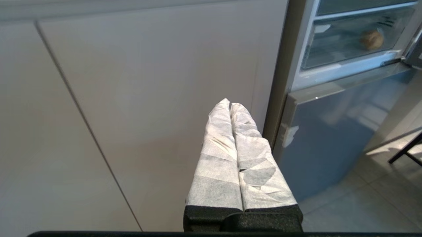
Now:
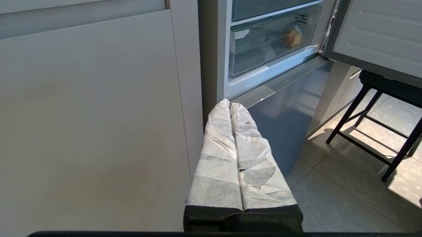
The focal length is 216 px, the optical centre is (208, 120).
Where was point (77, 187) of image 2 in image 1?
[161, 136]
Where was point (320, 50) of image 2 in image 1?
[403, 57]
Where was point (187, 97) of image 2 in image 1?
[260, 80]
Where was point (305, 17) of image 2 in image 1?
[390, 19]
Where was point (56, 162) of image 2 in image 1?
[154, 111]
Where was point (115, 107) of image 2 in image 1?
[204, 76]
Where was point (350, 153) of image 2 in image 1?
[417, 179]
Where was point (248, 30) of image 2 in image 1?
[329, 25]
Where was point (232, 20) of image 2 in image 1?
[317, 14]
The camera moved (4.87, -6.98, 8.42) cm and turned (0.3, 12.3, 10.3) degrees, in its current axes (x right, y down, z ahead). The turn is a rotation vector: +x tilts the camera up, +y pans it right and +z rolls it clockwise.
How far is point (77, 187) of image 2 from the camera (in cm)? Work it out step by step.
Match in image 1: (161, 136)
Lens distortion: small
Corrected for the turn = (161, 136) rotated by (-0.3, -12.3, -10.3) degrees = (114, 151)
Disparity in x = 114 − 77 = 37 px
Pixels from centre = 114 − 208 = -94 px
Depth = (focal length × move right − pixels from centre × move ahead) ÷ disparity = (216 × 4.87 − (-94) × 8.42) ÷ 37 = (1051.92 − (-791.48)) ÷ 37 = 1843.4 ÷ 37 = 49.8 cm
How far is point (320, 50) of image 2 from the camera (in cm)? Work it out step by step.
Match in image 1: (403, 57)
Lens distortion: small
Corrected for the turn = (403, 57) rotated by (-0.3, -12.3, -10.3) degrees = (320, 42)
Disparity in y = 42 − 50 = -8 px, too small to triangulate
Estimated depth ≈ 88.9 cm
